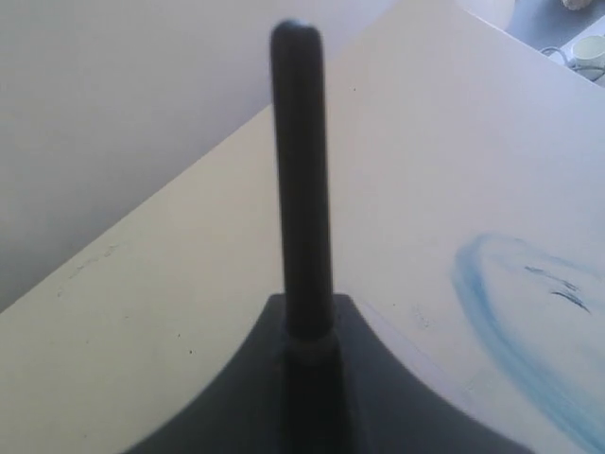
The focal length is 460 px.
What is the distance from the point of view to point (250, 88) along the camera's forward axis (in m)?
0.590

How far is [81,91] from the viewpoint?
20.17 inches

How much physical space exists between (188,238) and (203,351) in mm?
124

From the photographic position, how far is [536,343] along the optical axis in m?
0.273

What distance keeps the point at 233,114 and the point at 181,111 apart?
6.7 centimetres

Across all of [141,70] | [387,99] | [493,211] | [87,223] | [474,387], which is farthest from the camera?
[87,223]

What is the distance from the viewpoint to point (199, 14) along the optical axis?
1.683 ft

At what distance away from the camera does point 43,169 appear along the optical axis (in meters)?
0.552

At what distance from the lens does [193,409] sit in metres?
0.074

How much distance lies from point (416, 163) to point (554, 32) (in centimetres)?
105.8

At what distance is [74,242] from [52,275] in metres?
0.090

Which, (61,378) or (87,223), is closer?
(61,378)

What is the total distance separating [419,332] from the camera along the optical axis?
30.9 cm

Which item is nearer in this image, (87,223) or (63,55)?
(63,55)

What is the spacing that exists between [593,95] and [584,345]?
0.593 feet

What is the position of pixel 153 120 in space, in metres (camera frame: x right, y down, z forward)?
(-0.179, -0.104, 0.566)

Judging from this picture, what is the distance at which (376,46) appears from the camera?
47.8 cm

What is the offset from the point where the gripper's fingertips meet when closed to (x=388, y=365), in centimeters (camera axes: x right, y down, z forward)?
(1.4, -0.5, -3.5)

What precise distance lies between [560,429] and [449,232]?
0.445ft

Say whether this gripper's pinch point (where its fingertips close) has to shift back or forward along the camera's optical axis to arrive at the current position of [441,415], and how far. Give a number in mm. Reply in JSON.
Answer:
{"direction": "back", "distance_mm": 51}

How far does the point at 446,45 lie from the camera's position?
43.1cm

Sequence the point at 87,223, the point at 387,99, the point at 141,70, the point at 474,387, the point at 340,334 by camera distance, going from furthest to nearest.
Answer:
the point at 87,223
the point at 141,70
the point at 387,99
the point at 474,387
the point at 340,334

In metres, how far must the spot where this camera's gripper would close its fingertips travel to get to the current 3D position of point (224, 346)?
0.279

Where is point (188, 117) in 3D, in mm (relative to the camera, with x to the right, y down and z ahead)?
(-141, -111, 583)

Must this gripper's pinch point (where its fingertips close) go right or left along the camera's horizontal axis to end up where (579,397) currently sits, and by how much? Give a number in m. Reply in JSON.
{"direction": "right", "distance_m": 0.147}

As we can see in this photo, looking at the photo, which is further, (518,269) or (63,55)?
(63,55)

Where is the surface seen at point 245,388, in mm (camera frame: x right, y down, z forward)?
(-9, 30, 79)
